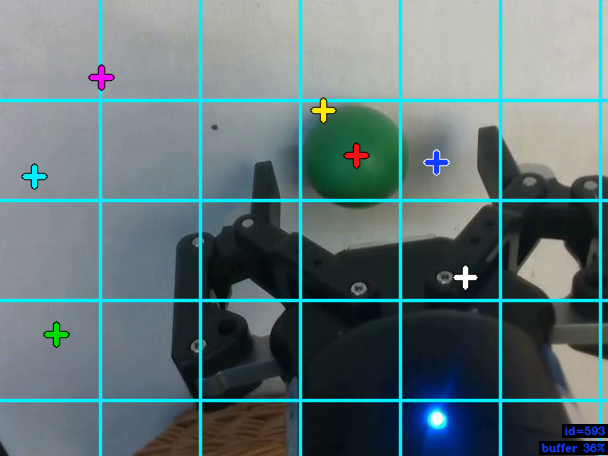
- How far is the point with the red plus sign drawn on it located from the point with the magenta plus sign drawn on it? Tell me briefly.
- Just about 11.0 cm.
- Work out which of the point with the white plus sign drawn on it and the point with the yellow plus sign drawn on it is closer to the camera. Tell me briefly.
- The point with the white plus sign drawn on it is in front.
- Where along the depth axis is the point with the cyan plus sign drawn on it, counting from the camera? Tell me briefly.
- About 26.4 cm from the camera.
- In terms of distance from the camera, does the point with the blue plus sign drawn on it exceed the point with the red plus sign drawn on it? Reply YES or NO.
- YES
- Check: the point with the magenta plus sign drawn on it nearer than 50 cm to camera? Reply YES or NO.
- YES
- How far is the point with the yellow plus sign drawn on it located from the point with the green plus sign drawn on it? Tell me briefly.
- About 19.3 cm, straight-line.
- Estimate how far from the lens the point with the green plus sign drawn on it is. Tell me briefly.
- Depth: 32.0 cm.
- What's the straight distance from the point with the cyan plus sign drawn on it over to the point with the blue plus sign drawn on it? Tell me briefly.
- Just about 18.5 cm.
